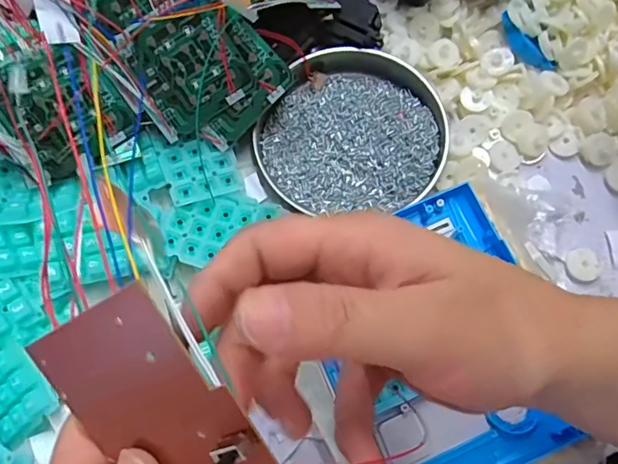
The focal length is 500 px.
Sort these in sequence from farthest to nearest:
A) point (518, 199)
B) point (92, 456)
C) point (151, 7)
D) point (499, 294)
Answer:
point (518, 199), point (151, 7), point (92, 456), point (499, 294)

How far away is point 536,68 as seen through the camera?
37.4cm

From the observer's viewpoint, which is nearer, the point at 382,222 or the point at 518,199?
the point at 382,222

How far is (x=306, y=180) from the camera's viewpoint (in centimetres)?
36.5

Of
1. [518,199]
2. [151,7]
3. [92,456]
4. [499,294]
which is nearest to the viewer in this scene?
[499,294]

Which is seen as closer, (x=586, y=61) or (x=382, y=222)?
(x=382, y=222)

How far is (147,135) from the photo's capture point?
14.16 inches

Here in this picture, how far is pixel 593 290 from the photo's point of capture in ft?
1.119

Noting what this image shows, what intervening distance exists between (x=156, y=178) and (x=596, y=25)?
0.340m

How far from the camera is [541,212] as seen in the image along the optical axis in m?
0.347

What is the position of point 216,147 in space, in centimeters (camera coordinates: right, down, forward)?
(-6.5, -5.9, 35.4)

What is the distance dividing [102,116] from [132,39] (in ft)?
0.176

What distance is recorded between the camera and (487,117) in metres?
0.370

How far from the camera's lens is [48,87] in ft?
1.033

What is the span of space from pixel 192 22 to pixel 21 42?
0.355 feet

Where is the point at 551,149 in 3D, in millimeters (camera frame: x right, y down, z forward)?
(184, -62, 373)

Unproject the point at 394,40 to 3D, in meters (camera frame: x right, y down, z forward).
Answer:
(0.068, -0.152, 0.395)

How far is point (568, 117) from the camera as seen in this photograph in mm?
369

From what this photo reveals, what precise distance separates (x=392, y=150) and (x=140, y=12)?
190mm

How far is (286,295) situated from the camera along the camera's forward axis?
0.140 metres

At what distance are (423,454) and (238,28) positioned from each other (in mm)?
287

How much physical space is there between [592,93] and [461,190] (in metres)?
0.152

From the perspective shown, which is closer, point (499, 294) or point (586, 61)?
point (499, 294)
